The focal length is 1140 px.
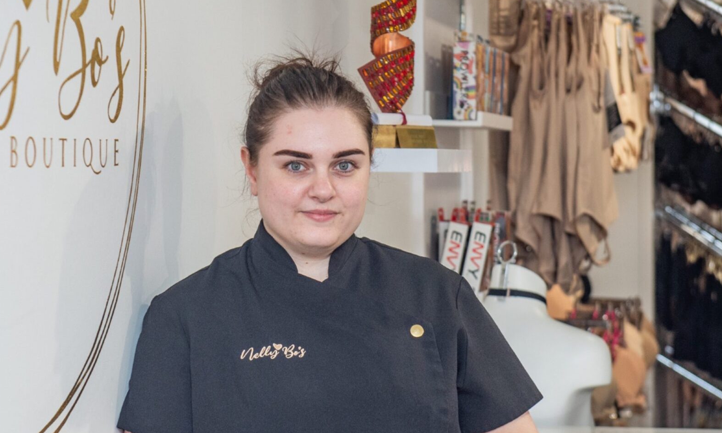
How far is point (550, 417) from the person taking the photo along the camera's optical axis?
284 centimetres

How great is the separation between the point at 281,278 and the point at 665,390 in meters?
4.85

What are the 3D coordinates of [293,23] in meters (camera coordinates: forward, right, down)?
(2.50, -0.15, -0.42)

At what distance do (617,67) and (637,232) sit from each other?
1141mm

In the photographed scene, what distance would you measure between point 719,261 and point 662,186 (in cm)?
51

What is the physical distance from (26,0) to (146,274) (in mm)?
525

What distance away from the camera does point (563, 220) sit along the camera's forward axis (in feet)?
16.0

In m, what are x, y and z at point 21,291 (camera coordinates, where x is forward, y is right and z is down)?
(1.27, -0.38, 0.08)

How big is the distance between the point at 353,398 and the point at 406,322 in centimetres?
15

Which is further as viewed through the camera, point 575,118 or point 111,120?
point 575,118

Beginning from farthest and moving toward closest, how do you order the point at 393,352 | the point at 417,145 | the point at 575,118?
1. the point at 575,118
2. the point at 417,145
3. the point at 393,352

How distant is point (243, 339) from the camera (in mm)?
1538

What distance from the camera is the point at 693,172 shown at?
18.9 feet

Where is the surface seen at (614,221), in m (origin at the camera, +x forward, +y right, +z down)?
(5.51, 1.22, 0.02)

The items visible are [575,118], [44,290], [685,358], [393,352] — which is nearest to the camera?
[44,290]

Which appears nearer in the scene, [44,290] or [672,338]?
[44,290]

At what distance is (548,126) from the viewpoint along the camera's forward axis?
4.84m

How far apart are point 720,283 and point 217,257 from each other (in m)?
4.61

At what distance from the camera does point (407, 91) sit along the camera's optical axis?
2606mm

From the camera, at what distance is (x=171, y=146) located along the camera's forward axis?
1768mm

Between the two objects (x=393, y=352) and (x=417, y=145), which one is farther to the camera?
(x=417, y=145)

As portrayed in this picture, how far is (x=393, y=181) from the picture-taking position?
328 cm

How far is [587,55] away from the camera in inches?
191
